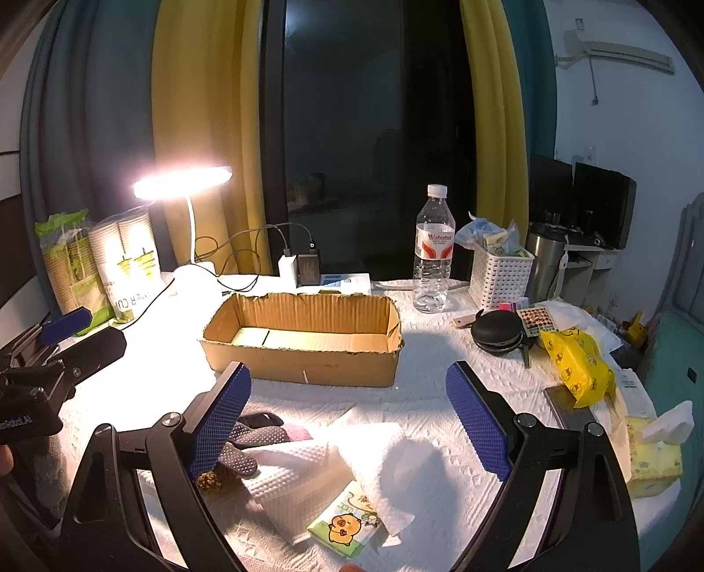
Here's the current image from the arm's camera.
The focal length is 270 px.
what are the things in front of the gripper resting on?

a table with a white textured cloth

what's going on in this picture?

dark gripper jaws with blue pads reach over a cluttered table holding an open cardboard box, a lit lamp, a water bottle, tissues and other household items, with a dark window and curtains behind.

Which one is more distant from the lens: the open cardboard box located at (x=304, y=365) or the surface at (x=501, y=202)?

the surface at (x=501, y=202)

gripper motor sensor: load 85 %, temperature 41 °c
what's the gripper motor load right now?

85 %

